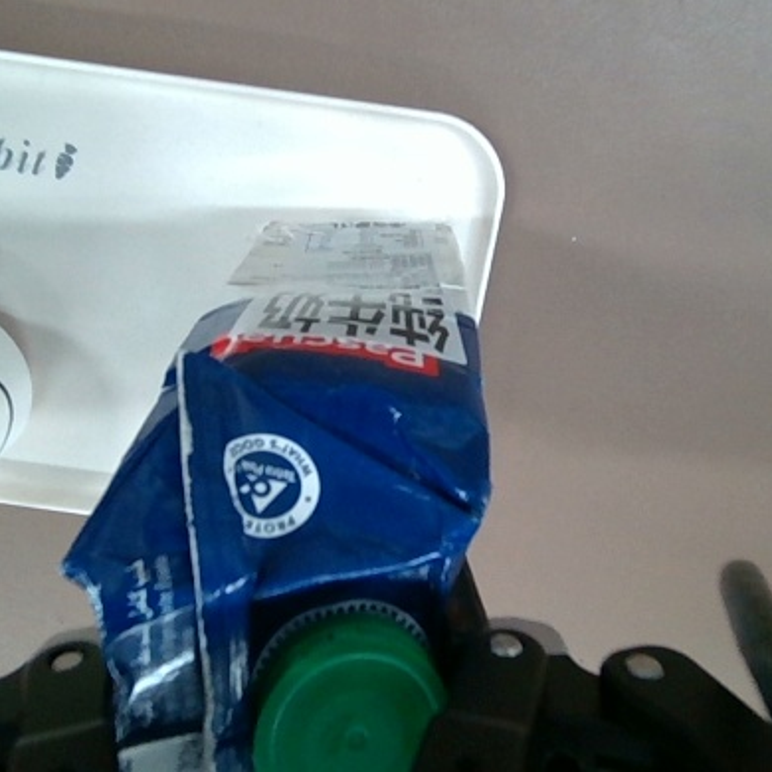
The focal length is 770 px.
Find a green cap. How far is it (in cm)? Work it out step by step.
Pixel: (353, 693)
Endpoints: (258, 692), (444, 692)
Size in the image = 444 - 258 = 186 px
Actual size ≈ 2.5 cm
Distance from the camera = focal length * actual size / size in the image = 770 * 2.5 / 186 = 10.3 cm
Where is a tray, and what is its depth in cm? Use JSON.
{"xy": [84, 202], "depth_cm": 34.2}
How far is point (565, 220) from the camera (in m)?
0.347
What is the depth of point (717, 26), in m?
0.319
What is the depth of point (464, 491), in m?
0.120
